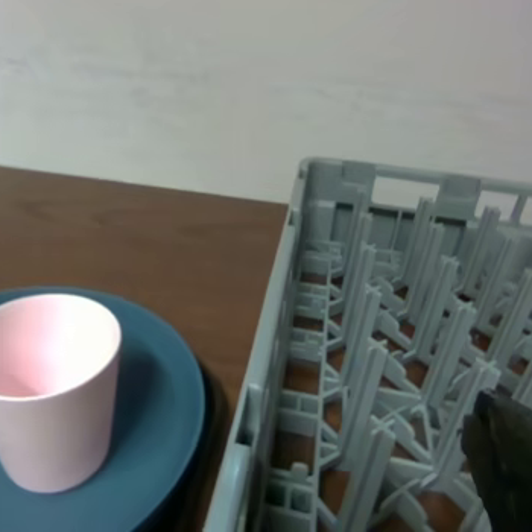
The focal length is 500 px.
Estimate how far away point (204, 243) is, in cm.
51.8
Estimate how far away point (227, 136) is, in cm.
59.0
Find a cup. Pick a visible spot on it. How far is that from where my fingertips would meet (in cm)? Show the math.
Where the fingertips would meet: at (214, 437), depth: about 9.5 cm
Cup: at (35, 356), depth: about 27.1 cm
Ahead = object depth - fingertip depth = 27.1 - 9.5 = 17.6 cm
Right of the fingertips: about -9.9 cm
Down from the fingertips: about 2.0 cm
Straight-line distance = sqrt(ahead^2 + right^2 + down^2) = sqrt(17.6^2 + (-9.9)^2 + 2.0^2) = 20.3 cm
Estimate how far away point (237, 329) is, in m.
0.396
